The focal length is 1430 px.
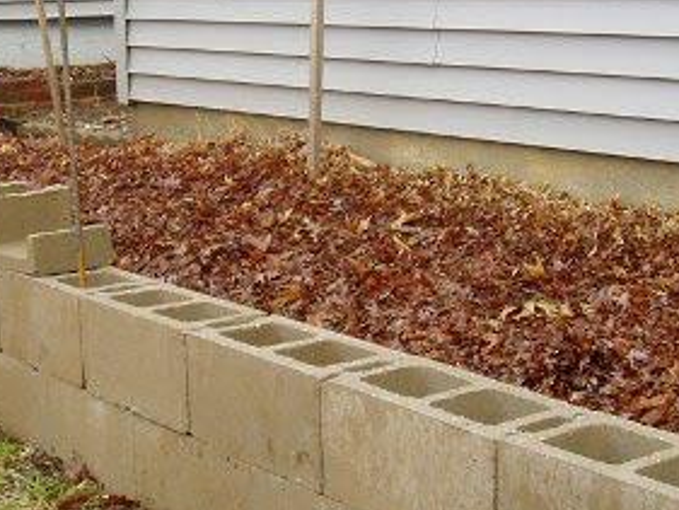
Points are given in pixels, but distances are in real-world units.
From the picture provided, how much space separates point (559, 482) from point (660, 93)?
3.11 metres

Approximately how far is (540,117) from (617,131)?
45cm

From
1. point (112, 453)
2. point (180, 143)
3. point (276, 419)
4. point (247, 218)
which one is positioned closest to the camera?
point (276, 419)

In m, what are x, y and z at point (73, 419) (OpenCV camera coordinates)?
(-0.92, 0.57, 4.93)

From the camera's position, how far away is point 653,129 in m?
5.85

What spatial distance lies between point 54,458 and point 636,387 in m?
2.14

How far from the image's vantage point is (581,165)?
20.2ft

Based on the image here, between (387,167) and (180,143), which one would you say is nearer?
(387,167)

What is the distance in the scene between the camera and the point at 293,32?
7.78 m

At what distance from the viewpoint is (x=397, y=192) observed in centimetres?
628

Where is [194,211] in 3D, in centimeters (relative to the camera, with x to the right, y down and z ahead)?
(-64, -19, 632)

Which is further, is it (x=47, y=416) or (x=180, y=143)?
(x=180, y=143)

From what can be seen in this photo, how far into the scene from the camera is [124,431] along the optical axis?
463 cm

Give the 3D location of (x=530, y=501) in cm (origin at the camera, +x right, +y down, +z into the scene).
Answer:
(42, 54, 312)

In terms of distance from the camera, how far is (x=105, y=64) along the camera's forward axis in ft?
40.8

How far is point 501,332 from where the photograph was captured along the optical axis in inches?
177

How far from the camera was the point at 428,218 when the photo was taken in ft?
19.0

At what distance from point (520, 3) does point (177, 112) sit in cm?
298

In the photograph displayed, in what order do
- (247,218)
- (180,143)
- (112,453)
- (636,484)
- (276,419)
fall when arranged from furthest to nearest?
(180,143) → (247,218) → (112,453) → (276,419) → (636,484)

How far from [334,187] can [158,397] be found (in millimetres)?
2269

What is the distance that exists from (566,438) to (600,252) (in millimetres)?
2003

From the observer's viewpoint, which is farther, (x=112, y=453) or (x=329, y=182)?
(x=329, y=182)

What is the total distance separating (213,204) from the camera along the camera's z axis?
21.0 feet
